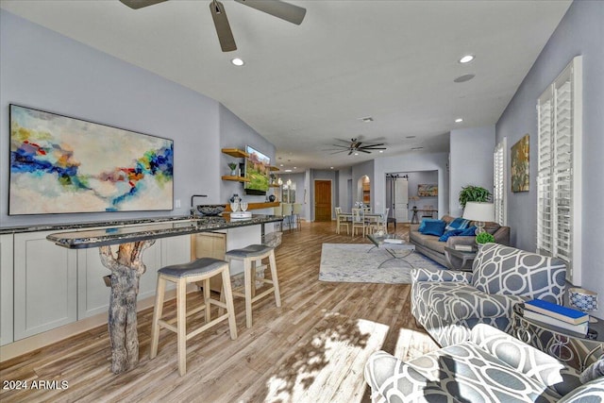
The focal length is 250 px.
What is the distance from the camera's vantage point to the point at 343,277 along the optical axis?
12.5 ft

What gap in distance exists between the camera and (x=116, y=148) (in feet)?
8.83

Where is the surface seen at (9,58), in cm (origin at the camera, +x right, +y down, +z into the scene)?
(-242, -119, 203)

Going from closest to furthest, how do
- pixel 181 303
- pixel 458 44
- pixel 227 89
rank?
pixel 181 303 < pixel 458 44 < pixel 227 89

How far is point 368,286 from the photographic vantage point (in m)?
3.40

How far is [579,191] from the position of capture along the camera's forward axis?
1.79m

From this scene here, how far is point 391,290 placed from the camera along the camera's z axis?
325 centimetres

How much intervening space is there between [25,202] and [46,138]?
0.59m

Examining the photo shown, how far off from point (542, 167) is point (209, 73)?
12.7ft

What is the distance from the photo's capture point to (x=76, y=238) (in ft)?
4.31

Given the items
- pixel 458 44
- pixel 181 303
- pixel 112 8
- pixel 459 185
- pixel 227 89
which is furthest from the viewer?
pixel 459 185

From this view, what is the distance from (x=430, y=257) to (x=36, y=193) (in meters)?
5.45

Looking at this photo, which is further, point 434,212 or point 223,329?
point 434,212

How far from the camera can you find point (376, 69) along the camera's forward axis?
2.97m

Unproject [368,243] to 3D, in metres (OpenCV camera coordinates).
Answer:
(1.78, 1.11, 6.55)

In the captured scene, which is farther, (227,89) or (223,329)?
(227,89)

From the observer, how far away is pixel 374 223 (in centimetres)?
819

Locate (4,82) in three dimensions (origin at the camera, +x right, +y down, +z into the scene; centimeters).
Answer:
(-243, -97, 200)

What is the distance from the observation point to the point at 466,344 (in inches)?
49.9

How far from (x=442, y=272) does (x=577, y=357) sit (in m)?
1.12

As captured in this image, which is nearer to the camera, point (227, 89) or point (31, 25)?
point (31, 25)

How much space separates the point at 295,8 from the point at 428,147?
7117 mm

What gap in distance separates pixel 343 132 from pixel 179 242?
438 centimetres
